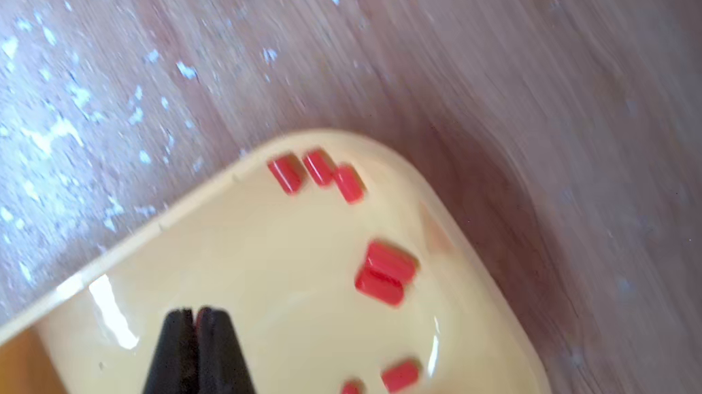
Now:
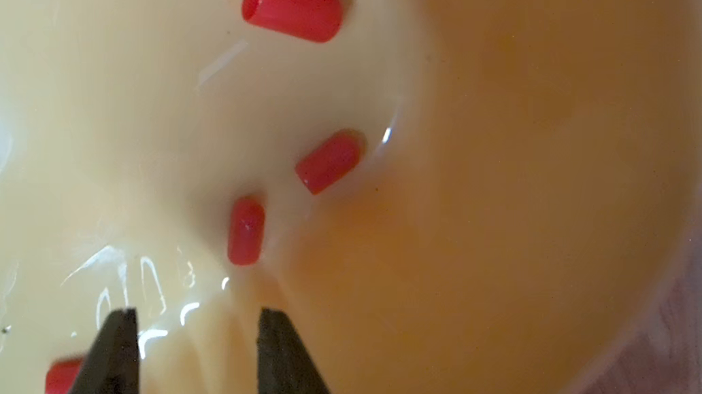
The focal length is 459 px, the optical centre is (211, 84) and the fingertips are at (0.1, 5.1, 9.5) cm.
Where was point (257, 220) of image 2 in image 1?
out of view
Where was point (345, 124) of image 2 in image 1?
[409, 352]
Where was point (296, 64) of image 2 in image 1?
[382, 316]
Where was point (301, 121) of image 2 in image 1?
[384, 348]
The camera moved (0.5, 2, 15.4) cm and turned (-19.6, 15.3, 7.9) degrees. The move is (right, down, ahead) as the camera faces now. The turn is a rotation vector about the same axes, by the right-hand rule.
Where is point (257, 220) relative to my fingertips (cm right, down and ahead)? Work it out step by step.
Same point in image 1: out of view, so can't triangulate
Depth ≈ 13.0 cm
Right of the camera ≈ 1.3 cm
Down from the camera ≈ 3.6 cm
From the fingertips = (right, down, depth) − fingertips = (1.3, 3.6, 13.0) − (0.1, 5.1, 9.5) = (1.2, -1.5, 3.5) cm
Between the fingers? no
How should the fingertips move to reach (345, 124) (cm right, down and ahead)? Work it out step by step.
Same point in image 1: (409, 352)
Lens distortion: small
Without the rotation = (409, 352) rotated by (19.6, -15.3, -7.9) degrees = (280, 143)
Disparity in x = 280 − 345 = -65 px
Pixels from centre = 280 − 211 = 69 px
Depth = (focal length × move right − pixels from centre × move ahead) / disparity = (459 × 0.5 − 69 × 15.4) / (-65) = (229.5 − 1062.6) / (-65) = -833.1 / (-65) = 12.8 cm
Right of the camera = (x − centre x) × depth / focal length = (345 − 211) × 12.8 / 459 = 3.7 cm
Down from the camera = (y − centre y) × depth / focal length = (124 − 84) × 12.8 / 459 = 1.1 cm
From the fingertips = (right, down, depth) − fingertips = (3.7, 1.1, 12.8) − (0.1, 5.1, 9.5) = (3.6, -4.0, 3.3) cm
Between the fingers? no
